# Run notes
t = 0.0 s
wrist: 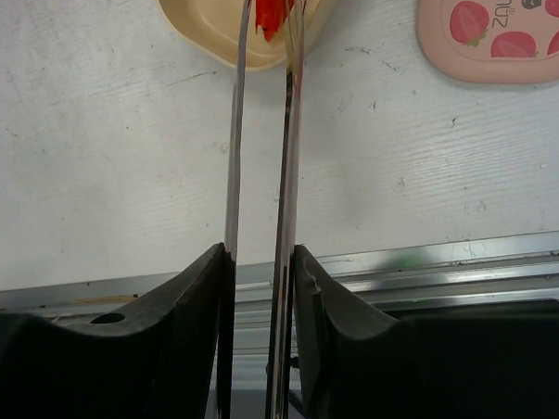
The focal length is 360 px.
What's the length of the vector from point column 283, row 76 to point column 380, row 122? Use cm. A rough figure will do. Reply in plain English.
Approximately 7 centimeters.

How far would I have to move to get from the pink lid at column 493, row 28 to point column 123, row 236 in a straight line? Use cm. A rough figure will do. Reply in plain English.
Approximately 32 centimeters.

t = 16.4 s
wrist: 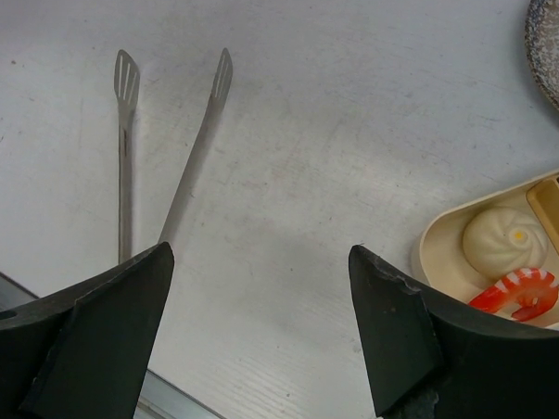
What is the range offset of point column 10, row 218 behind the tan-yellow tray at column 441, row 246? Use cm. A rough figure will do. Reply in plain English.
Approximately 7 centimeters.

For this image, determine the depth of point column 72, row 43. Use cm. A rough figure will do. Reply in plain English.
44 centimeters.

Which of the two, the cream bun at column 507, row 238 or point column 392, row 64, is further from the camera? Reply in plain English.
Point column 392, row 64 is farther.

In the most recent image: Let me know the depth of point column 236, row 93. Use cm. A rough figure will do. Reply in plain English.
Close to 39 centimeters.

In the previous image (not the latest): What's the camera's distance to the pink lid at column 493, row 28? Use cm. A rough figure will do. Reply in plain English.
It's 20 centimeters away.

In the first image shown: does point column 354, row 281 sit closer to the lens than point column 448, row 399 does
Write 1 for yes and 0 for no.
0

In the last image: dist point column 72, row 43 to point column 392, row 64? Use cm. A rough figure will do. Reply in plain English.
Best guess: 38 centimeters.

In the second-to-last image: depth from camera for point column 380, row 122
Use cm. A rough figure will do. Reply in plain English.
25 centimeters.

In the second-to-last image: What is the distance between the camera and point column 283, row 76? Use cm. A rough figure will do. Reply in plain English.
It's 25 centimeters away.

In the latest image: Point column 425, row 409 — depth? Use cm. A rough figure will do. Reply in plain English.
The camera is 8 centimeters from point column 425, row 409.

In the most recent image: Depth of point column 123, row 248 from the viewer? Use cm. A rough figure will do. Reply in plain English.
Point column 123, row 248 sits about 35 centimeters away.

